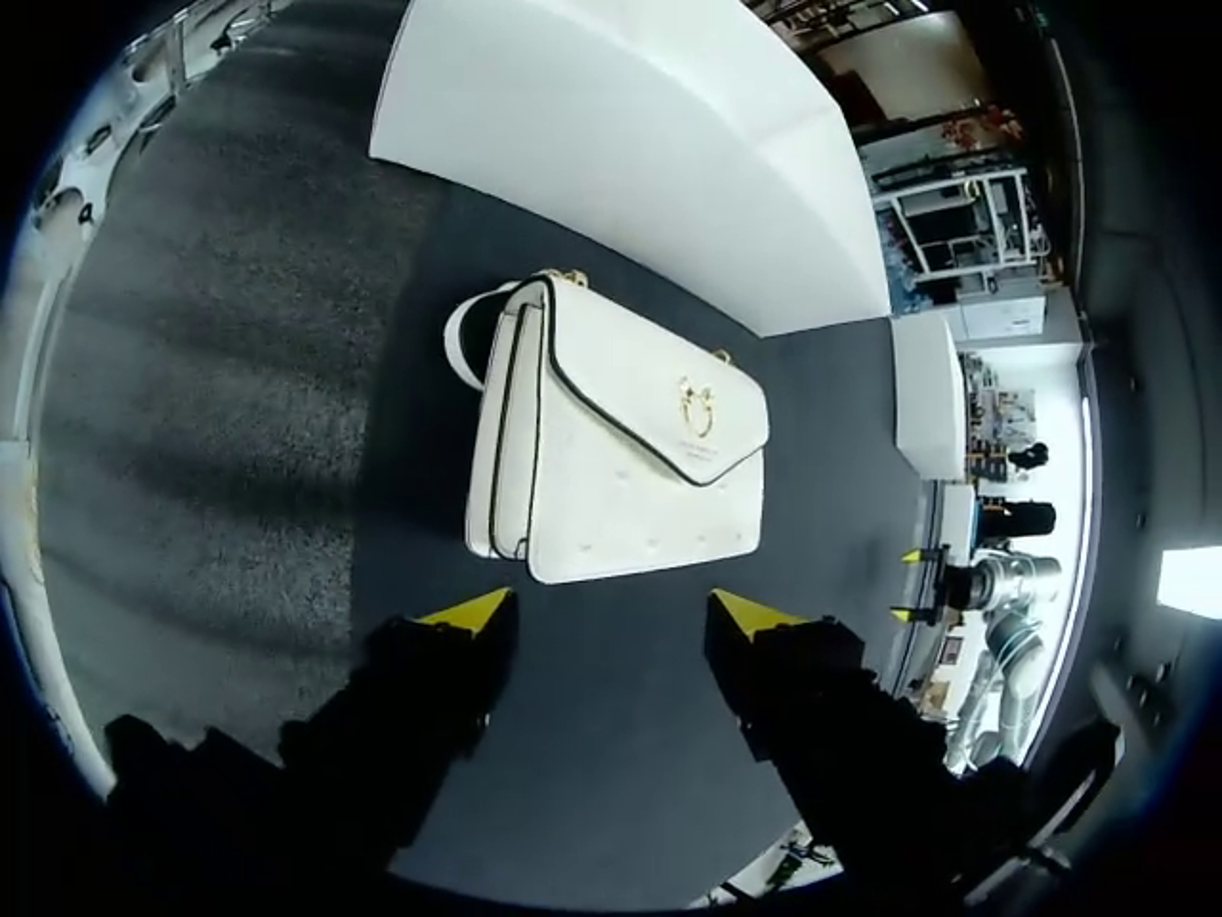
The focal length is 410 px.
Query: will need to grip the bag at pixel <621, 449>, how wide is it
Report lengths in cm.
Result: 12.9 cm
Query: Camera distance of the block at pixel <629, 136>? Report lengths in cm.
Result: 15.9 cm
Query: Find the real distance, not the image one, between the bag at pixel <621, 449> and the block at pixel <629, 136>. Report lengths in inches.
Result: 6.4 in
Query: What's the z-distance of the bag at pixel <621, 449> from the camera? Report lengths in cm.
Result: 18.7 cm
